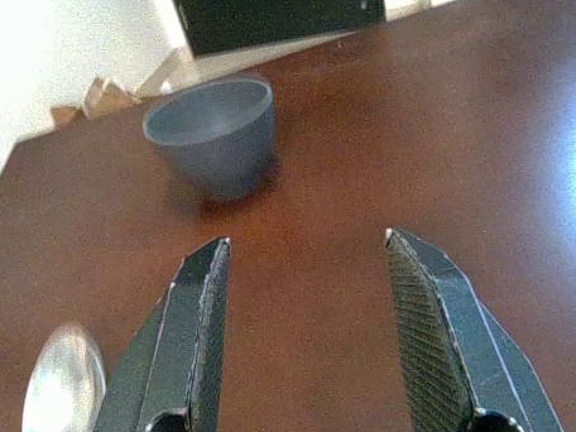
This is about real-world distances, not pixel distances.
From point (508, 390) to point (555, 96) it is 34 cm.
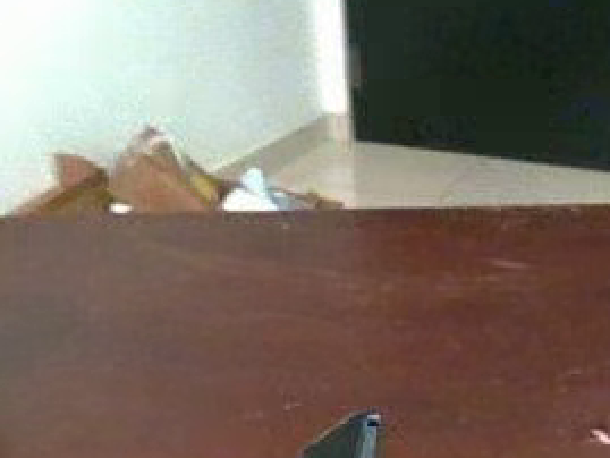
From point (547, 379) to point (570, 343) it is 3 cm.
